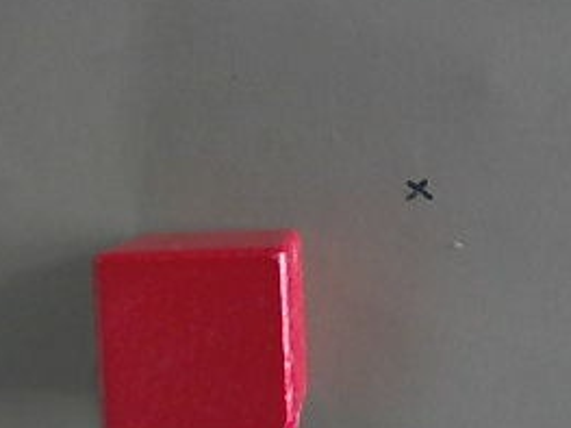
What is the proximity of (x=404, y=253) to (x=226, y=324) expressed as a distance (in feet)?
0.227

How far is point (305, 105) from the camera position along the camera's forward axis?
29.5 centimetres

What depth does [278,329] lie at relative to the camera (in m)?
0.249

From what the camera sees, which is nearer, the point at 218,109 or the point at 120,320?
the point at 120,320

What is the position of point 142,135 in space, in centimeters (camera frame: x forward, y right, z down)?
(30.0, -4.3, -2.3)

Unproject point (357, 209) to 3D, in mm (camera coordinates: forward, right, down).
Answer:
(296, 21, -1)

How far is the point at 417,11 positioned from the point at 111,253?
11.3 cm

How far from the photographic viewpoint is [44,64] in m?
0.300

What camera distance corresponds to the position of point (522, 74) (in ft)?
0.947

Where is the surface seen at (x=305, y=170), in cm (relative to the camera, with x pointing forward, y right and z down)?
(29.6, 0.6, -1.3)

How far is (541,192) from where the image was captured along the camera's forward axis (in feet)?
0.954

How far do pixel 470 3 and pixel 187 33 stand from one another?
8.3cm

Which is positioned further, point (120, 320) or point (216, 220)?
point (216, 220)

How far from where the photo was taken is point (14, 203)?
0.999 ft

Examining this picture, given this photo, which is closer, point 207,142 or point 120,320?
point 120,320

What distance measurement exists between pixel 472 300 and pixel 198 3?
0.119 meters

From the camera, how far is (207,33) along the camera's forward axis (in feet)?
0.969

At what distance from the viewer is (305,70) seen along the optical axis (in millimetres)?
294

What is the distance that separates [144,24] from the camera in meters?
0.297

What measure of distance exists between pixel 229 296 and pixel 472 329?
84 mm

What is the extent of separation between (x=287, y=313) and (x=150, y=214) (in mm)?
70
